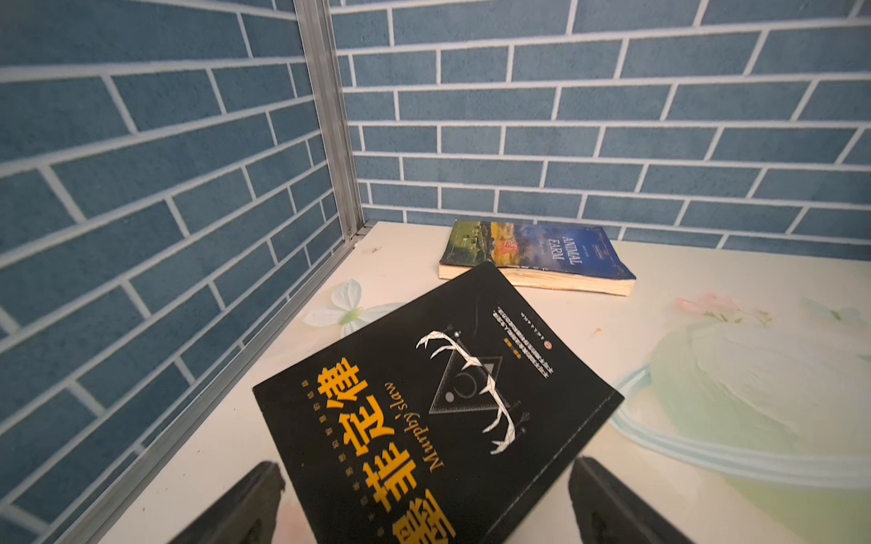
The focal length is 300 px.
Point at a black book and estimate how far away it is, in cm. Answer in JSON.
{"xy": [431, 422], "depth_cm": 18.5}
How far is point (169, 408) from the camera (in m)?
0.30
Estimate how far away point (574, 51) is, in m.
0.35
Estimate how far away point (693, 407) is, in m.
0.23
